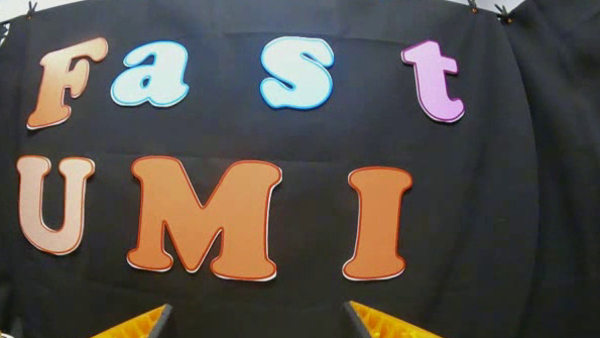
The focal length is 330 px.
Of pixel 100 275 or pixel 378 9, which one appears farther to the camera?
pixel 378 9

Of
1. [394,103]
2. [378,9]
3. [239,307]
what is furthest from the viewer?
[378,9]

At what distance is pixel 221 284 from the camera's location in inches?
26.22

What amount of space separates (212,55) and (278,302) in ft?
2.31

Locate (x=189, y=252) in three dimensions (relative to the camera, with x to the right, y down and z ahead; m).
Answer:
(-0.240, 0.212, 0.676)

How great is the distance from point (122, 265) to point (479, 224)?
2.850 feet

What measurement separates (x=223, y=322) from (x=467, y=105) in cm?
85.1

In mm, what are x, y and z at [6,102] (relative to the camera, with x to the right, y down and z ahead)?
(-957, -263, 751)

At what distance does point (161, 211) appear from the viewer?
692 millimetres

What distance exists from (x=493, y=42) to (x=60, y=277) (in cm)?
147.9

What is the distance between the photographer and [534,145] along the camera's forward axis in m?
0.75

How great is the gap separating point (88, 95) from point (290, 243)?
2.331ft

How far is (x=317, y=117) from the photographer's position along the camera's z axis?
74.6cm

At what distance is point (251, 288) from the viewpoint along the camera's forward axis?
0.67 m

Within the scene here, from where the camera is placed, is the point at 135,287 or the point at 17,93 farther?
the point at 17,93

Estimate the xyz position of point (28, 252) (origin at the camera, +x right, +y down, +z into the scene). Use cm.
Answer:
(-76.6, 27.9, 68.2)

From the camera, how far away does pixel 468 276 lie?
2.267 feet

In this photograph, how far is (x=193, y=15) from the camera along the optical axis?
32.65 inches

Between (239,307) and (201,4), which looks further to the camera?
(201,4)

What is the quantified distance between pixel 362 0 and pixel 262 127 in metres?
0.55

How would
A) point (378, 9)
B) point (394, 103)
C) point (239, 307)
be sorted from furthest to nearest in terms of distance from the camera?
point (378, 9)
point (394, 103)
point (239, 307)

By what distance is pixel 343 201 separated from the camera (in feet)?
2.33

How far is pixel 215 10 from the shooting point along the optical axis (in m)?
0.83
